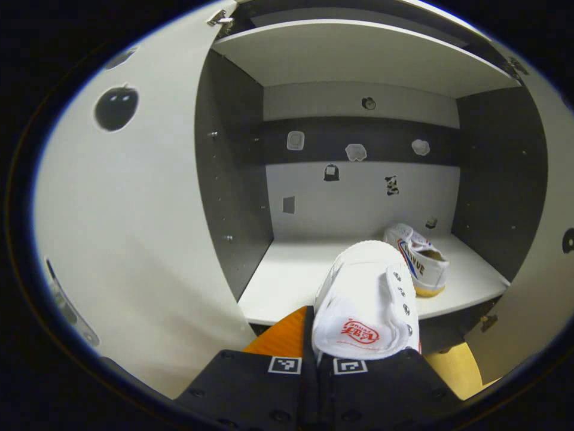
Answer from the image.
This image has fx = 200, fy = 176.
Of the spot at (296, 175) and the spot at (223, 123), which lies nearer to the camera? The spot at (223, 123)
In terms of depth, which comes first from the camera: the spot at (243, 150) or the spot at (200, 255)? The spot at (200, 255)
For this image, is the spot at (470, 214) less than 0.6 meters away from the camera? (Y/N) Y
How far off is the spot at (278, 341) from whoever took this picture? 0.088 meters
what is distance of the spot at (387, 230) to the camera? 0.390 meters
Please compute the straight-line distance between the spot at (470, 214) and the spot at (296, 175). 0.443 meters
